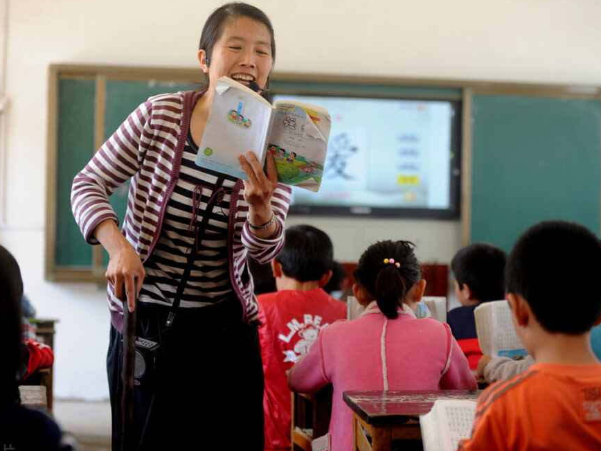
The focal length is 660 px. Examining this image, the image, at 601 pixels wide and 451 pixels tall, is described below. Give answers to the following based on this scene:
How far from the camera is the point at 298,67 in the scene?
14.5 feet

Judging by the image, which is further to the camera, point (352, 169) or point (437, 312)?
point (352, 169)

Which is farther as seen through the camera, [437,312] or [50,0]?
[50,0]

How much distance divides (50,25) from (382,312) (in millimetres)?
3597

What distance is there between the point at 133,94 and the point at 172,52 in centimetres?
40

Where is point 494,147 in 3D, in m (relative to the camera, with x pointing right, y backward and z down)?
(1.29, -4.39, -0.52)

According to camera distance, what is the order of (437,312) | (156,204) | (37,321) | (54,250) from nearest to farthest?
(156,204) < (437,312) < (37,321) < (54,250)

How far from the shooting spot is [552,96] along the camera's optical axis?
4.45 meters

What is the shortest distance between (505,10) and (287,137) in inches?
149

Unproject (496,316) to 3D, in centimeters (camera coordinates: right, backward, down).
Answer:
(50, -168, 23)

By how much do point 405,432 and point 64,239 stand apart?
3.49 m

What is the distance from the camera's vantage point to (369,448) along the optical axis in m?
1.34

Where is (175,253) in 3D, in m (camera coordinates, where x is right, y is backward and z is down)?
(-0.25, -1.30, 0.05)

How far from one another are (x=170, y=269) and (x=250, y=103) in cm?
36

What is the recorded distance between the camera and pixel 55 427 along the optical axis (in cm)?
90

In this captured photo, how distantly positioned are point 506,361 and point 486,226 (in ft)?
9.73

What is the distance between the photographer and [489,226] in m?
4.40

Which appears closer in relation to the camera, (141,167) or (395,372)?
(141,167)

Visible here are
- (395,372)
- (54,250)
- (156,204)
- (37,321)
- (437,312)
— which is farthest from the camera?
(54,250)

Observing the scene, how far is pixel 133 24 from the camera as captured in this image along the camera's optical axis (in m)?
4.38

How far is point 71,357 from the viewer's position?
438cm

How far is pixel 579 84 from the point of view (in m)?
4.55

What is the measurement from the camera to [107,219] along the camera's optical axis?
1.23 metres
